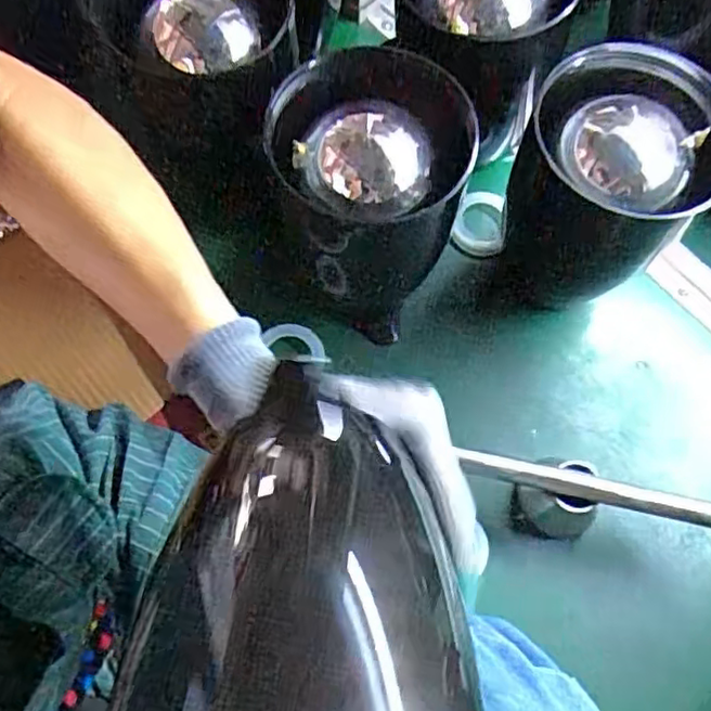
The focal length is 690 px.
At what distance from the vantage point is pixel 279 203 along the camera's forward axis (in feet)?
1.581

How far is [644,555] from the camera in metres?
0.521

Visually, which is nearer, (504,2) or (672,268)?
(504,2)

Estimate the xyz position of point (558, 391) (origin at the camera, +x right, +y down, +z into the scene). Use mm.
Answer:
(167, 30, 562)

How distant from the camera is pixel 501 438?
0.571m

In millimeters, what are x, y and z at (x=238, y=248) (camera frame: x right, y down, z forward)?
(-89, -82, 539)

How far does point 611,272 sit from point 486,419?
0.155m

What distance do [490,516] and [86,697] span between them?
309mm

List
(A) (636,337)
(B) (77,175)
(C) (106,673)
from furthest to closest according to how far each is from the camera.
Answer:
1. (A) (636,337)
2. (C) (106,673)
3. (B) (77,175)

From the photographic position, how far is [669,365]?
0.577 metres

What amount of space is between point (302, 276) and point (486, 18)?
22.3 cm

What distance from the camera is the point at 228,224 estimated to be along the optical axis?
1.719 ft

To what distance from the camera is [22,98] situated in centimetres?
34.7

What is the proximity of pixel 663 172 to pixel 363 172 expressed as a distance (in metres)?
0.194

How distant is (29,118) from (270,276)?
0.765 feet

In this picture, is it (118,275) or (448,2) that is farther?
(448,2)

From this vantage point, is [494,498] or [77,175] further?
[494,498]

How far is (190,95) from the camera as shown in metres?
0.469

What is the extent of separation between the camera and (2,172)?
353mm

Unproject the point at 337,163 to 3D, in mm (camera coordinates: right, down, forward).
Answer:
(-11, -126, 462)

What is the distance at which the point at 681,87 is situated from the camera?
0.460 meters

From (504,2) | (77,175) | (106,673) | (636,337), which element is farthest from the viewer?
(636,337)

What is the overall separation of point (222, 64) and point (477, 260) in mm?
262
